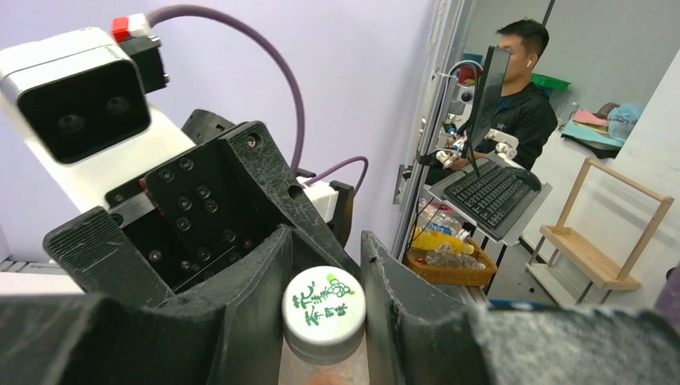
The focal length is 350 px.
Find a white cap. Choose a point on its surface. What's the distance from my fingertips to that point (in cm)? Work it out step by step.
Where the fingertips would meet: pixel (326, 236), depth ~ 14.9 cm
White cap: pixel (324, 300), depth ~ 11.7 cm
Forward = object depth - fingertip depth = 11.7 - 14.9 = -3.2 cm
Right of the fingertips ~ 0.0 cm
Down from the fingertips ~ 1.8 cm
Total distance = sqrt(forward**2 + right**2 + down**2) = sqrt((-3.2)**2 + 0.0**2 + 1.8**2) = 3.7 cm
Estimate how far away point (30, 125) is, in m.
0.13
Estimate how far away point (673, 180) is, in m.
1.80
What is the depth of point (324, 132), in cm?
88.6
